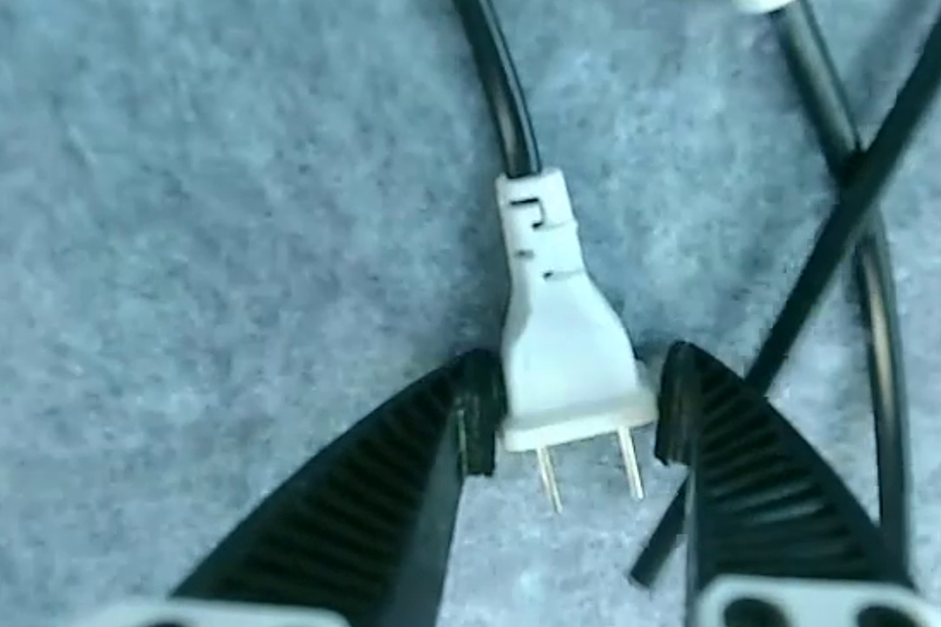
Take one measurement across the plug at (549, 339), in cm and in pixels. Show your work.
Physical size ≈ 1.8 cm
Endpoints: (501, 341), (628, 338)
Apparent size = √((628 − 501)² + (341 − 338)²) = 127 px
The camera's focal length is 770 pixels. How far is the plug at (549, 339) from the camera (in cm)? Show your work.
Distance = focal length × physical size ÷ apparent size = 770 × 1.8 ÷ 127 = 10.9 cm
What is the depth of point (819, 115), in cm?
10.7
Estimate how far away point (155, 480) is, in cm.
11.9
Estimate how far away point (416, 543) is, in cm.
8.8
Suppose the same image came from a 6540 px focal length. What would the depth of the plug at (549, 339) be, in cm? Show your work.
Distance = focal length × physical size ÷ apparent size = 6540 × 1.8 ÷ 127 = 92.7 cm
